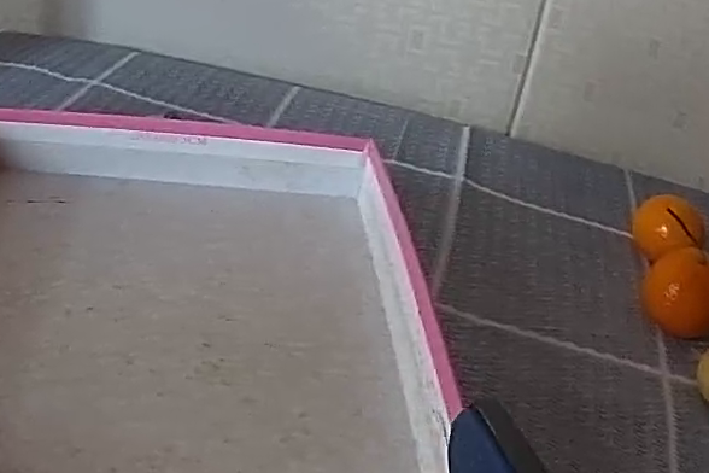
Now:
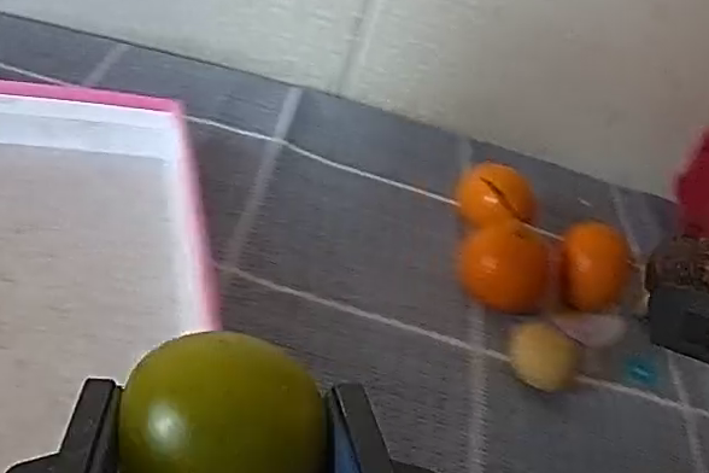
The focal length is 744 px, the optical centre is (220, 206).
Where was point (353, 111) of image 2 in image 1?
[523, 149]
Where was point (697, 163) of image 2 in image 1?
out of view
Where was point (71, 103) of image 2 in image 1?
[266, 143]
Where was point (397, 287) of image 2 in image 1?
[588, 317]
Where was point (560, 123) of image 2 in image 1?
out of view
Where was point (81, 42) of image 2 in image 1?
[254, 85]
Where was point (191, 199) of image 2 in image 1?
[401, 235]
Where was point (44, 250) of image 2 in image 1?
[254, 288]
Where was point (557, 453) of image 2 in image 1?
out of view
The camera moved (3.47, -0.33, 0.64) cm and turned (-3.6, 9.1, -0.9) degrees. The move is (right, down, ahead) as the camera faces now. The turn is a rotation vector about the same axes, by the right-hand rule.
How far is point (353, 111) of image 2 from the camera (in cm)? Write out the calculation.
Match in image 1: (523, 149)
Lens distortion: too large to triangulate
Estimated depth ≈ 42.5 cm
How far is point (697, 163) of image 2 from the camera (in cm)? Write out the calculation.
Match in image 1: out of view, so can't triangulate
Estimated depth ≈ 38.0 cm
